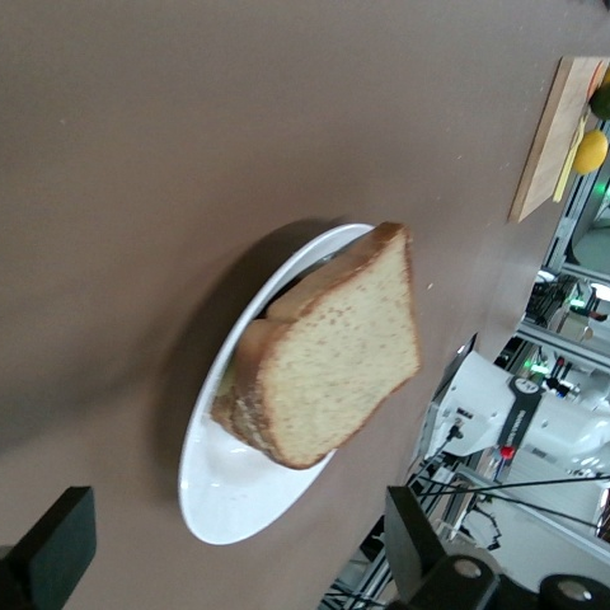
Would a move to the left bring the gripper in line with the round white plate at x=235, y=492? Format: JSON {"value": true}
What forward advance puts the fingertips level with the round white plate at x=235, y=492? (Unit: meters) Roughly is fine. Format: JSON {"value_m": 0.15}
